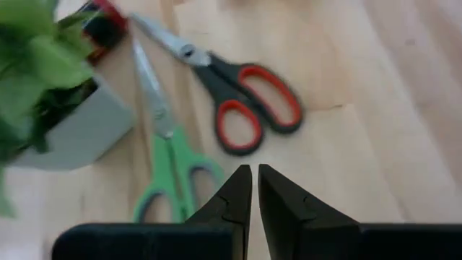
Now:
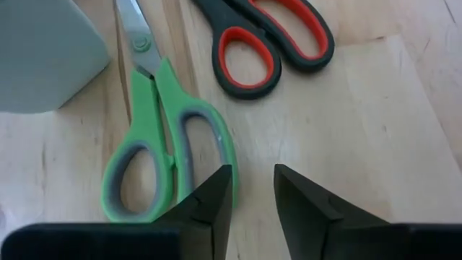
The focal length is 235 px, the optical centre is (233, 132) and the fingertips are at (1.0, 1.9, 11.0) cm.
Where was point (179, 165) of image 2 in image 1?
[188, 208]
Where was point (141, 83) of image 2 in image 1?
[158, 143]
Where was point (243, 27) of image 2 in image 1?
[237, 100]
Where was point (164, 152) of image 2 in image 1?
[177, 198]
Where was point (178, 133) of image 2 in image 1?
[187, 184]
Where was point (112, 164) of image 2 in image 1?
[138, 207]
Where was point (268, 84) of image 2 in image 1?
[255, 144]
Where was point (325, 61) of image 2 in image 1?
[297, 126]
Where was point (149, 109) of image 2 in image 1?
[164, 164]
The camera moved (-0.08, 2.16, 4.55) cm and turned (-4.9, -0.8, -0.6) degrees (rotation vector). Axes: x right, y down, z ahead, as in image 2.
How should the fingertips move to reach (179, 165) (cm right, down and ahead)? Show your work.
Match in image 1: (188, 208)
Lens distortion: small
Corrected for the turn = (188, 208) rotated by (4.9, 0.8, 0.6) degrees = (192, 186)
Shift in y = 186 - 165 = 21 px
Pixels from centre = 186 - 132 = 54 px
Depth = (focal length × move down - pixels from centre × move ahead) / shift = (235 × 2.16 - 54 × 4.55) / 21 = (507.6 - 245.7) / 21 = 261.9 / 21 = 12.5 cm
Right of the camera = (x - centre x) × depth / focal length = (179 - 233) × 12.5 / 235 = -2.9 cm
Down from the camera = (y - centre y) × depth / focal length = (165 - 132) × 12.5 / 235 = 1.8 cm
From the fingertips = (right, down, depth) - fingertips = (-2.9, 1.8, 12.5) - (1.0, 1.9, 11.0) = (-3.9, -0.1, 1.5) cm
Between the fingers? maybe
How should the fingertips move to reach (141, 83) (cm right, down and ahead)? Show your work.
Match in image 1: (158, 143)
Lens distortion: small
Corrected for the turn = (158, 143) rotated by (4.9, 0.8, 0.6) degrees = (162, 122)
Shift in y = 122 - 83 = 39 px
Pixels from centre = 122 - 132 = -10 px
Depth = (focal length × move down - pixels from centre × move ahead) / shift = (235 × 2.16 - (-10) × 4.55) / 39 = (507.6 - (-45.5)) / 39 = 553.1 / 39 = 14.2 cm
Right of the camera = (x - centre x) × depth / focal length = (141 - 233) × 14.2 / 235 = -5.6 cm
Down from the camera = (y - centre y) × depth / focal length = (83 - 132) × 14.2 / 235 = -3.0 cm
From the fingertips = (right, down, depth) - fingertips = (-5.6, -3.0, 14.2) - (1.0, 1.9, 11.0) = (-6.6, -4.9, 3.2) cm
Between the fingers? no
